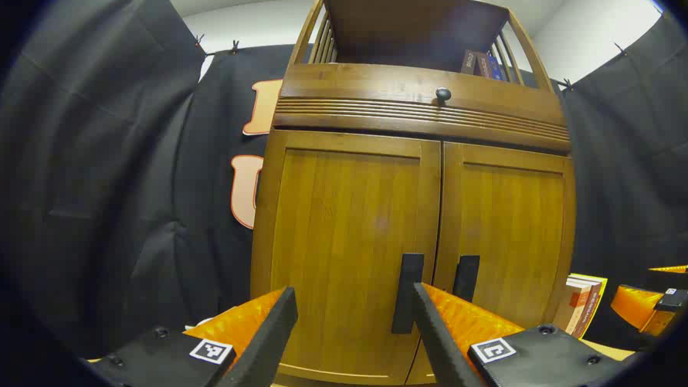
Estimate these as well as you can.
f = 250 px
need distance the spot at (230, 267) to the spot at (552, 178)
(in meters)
Just about 1.166 meters.
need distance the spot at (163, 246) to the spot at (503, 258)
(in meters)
Just about 1.158 meters.
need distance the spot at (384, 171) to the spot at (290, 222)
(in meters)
Just about 0.174 meters.
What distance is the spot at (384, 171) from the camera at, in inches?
14.9 inches from the camera.
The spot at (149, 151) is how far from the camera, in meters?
Estimated at 0.776 meters.
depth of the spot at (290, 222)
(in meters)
Its depth is about 0.386 meters.
